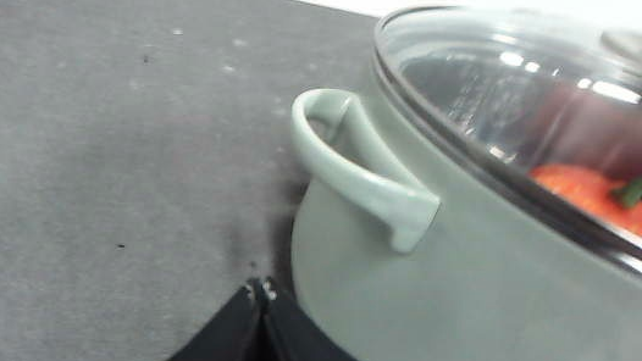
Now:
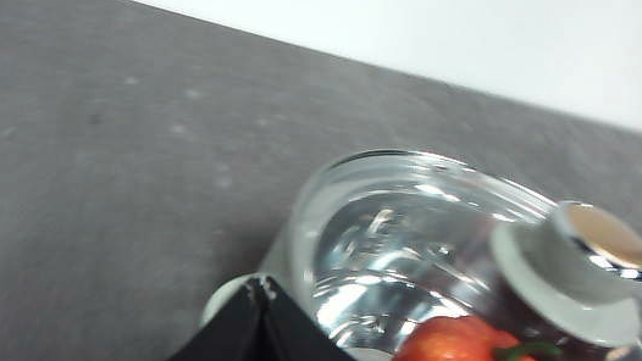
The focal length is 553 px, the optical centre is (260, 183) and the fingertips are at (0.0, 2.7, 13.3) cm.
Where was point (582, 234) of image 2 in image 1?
out of view
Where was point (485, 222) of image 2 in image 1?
[569, 94]
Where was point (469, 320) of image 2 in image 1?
[575, 166]
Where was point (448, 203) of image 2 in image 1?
[529, 73]
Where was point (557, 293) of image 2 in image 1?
out of view
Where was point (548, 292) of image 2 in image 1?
out of view
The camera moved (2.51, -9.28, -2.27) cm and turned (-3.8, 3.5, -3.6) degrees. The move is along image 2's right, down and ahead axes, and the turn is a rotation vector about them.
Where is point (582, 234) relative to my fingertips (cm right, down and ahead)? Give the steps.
Match in image 1: out of view, so can't triangulate
Estimated depth ≈ 22.7 cm
Right of the camera = (x − centre x) × depth ÷ focal length = (582 − 260) × 22.7 ÷ 553 = 13.2 cm
Down from the camera = (y − centre y) × depth ÷ focal length = (234 − 183) × 22.7 ÷ 553 = 2.1 cm
From the fingertips = (right, down, depth) − fingertips = (13.2, 2.1, 22.7) − (0.0, 2.7, 13.3) = (13.2, -0.6, 9.4) cm
Between the fingers? no
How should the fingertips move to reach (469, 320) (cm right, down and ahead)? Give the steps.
Match in image 1: (575, 166)
Lens distortion: small
Corrected for the turn = (575, 166) rotated by (3.8, -3.5, 3.6) degrees = (534, 149)
Disparity in y = 149 − 320 = -171 px
Pixels from centre = 149 − 183 = -34 px
Depth = (focal length × move down − pixels from centre × move ahead) ÷ disparity = (553 × (-9.28) − (-34) × (-2.27)) ÷ (-171) = (-5131.84 − 77.18) ÷ (-171) = -5209.02 ÷ (-171) = 30.5 cm
Right of the camera = (x − centre x) × depth ÷ focal length = (469 − 260) × 30.5 ÷ 553 = 11.5 cm
Down from the camera = (y − centre y) × depth ÷ focal length = (320 − 183) × 30.5 ÷ 553 = 7.6 cm
From the fingertips = (right, down, depth) − fingertips = (11.5, 7.6, 30.5) − (0.0, 2.7, 13.3) = (11.5, 4.9, 17.2) cm
Between the fingers? no
